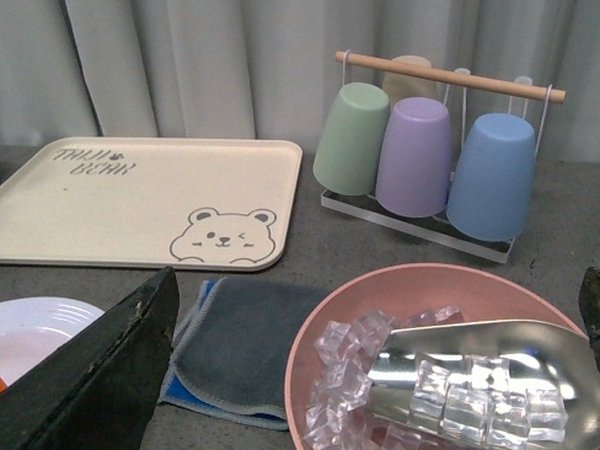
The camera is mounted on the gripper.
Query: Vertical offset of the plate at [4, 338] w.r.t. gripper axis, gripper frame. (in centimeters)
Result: Down: 26.6 cm
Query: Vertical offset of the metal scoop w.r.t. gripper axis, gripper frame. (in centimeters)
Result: Down: 18.1 cm
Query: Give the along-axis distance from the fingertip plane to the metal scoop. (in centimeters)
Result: ~12.9 cm
